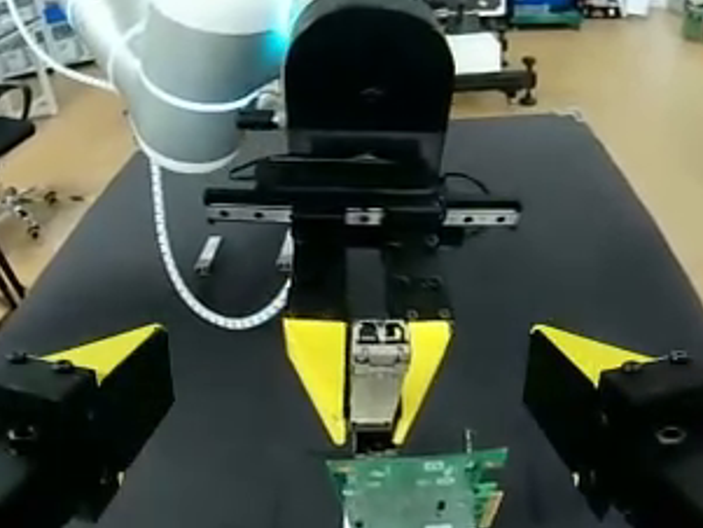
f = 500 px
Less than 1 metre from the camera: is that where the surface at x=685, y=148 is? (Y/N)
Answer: N
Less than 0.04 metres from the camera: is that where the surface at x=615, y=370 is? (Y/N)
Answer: N
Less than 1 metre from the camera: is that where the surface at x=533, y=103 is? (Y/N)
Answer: N
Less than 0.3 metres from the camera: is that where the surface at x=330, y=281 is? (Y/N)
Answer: Y
